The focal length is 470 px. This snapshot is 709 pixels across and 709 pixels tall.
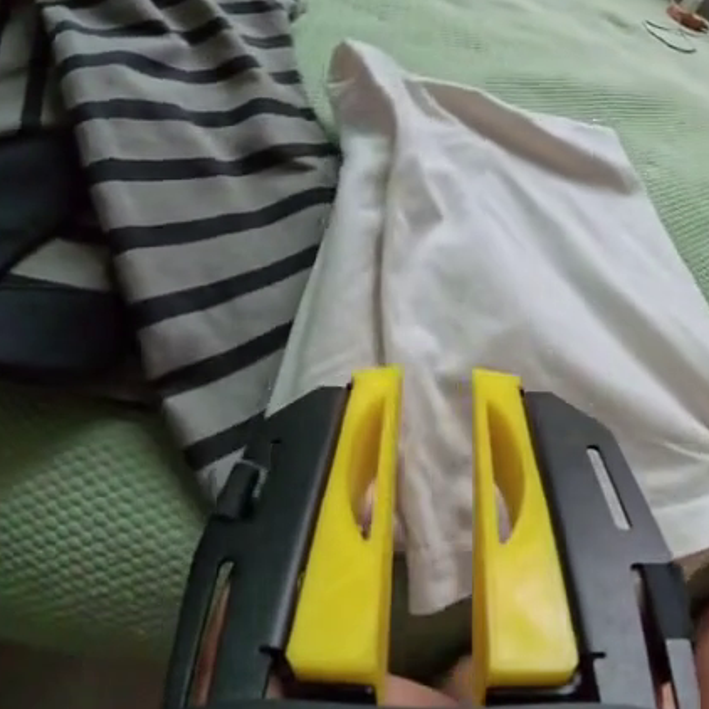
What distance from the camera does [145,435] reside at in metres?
0.215

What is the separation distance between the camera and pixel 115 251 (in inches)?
7.87

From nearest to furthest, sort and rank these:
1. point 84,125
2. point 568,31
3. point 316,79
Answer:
point 84,125, point 316,79, point 568,31

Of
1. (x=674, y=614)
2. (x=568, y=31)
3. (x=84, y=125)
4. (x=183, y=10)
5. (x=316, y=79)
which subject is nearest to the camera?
(x=674, y=614)

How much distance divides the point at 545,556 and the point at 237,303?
7.75 inches

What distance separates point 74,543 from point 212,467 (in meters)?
0.080

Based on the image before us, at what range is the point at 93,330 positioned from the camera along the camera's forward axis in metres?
0.199

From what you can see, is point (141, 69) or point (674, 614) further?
point (141, 69)

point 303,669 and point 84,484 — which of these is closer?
point 303,669

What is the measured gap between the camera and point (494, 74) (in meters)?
0.385

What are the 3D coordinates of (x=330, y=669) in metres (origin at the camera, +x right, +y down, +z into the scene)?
(-0.005, 0.045, 0.059)

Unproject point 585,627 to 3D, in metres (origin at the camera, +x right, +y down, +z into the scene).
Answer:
(0.034, 0.041, 0.058)

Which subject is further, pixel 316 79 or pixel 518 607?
pixel 316 79

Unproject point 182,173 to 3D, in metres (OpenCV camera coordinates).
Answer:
(-0.090, -0.093, 0.230)

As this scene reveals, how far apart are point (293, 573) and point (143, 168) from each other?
211mm

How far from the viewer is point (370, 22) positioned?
393 millimetres

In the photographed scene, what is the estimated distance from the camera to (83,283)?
0.198m

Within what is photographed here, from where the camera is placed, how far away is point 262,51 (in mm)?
293

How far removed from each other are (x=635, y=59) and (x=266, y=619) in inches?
30.54

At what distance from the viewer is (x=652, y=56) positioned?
1.865 feet

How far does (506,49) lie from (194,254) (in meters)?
0.405

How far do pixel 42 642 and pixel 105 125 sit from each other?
0.846ft

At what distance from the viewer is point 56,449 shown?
204 mm
